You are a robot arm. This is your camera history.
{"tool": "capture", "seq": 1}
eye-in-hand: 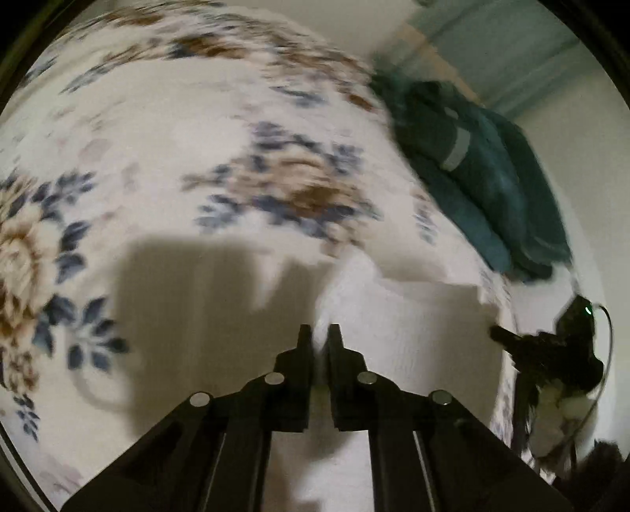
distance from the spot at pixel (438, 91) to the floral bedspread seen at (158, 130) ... 25.9 in.
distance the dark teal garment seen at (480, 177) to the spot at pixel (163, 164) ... 24.3 in.
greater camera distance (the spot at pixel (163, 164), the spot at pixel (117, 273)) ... The spot at pixel (163, 164).
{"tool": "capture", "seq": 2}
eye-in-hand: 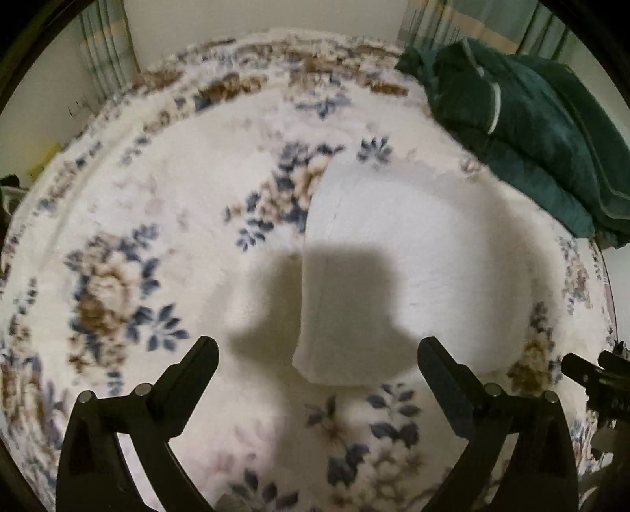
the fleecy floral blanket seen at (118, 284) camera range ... 7.8 in.
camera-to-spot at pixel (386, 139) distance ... 13.3 in.
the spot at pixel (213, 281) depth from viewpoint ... 8.5 in.
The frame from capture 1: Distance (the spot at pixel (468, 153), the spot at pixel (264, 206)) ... 19.5 in.
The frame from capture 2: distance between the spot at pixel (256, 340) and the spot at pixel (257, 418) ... 2.8 in.
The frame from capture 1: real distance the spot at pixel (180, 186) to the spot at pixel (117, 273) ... 3.6 in.
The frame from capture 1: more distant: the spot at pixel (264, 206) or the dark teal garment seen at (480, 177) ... The dark teal garment seen at (480, 177).
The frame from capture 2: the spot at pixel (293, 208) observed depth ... 10.3 in.
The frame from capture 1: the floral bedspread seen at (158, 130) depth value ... 6.8 in.
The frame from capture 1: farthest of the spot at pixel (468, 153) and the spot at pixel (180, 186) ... The spot at pixel (468, 153).
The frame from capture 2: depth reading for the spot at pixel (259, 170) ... 11.0 in.
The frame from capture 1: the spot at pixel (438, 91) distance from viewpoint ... 18.3 in.
